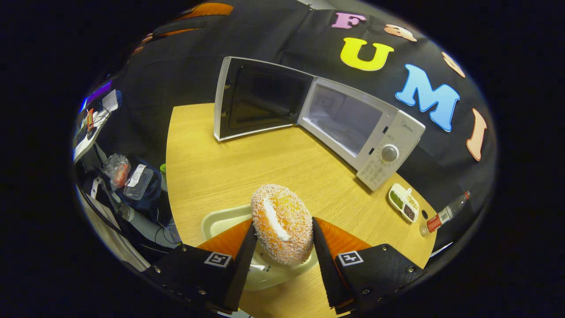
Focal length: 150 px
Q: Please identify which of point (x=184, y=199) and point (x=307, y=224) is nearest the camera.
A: Point (x=307, y=224)
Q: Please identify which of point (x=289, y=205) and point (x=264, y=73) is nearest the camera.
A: Point (x=289, y=205)
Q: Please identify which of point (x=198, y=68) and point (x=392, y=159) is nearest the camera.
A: Point (x=392, y=159)
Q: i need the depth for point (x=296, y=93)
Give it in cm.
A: Approximately 41.0 centimetres
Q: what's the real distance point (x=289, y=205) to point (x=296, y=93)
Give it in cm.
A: Approximately 41.7 centimetres
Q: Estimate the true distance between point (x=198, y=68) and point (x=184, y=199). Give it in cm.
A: Approximately 125.3 centimetres
